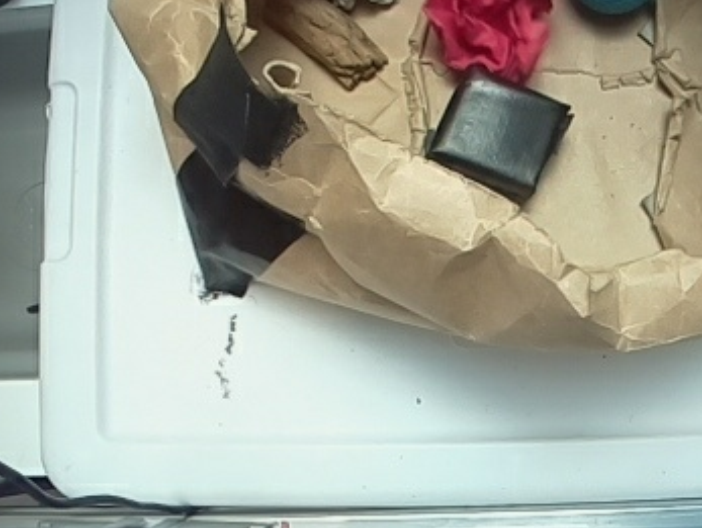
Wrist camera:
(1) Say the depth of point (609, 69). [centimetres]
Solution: 29.3cm.
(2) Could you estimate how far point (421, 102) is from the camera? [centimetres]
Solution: 29.3cm.
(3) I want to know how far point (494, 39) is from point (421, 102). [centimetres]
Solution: 4.0cm.
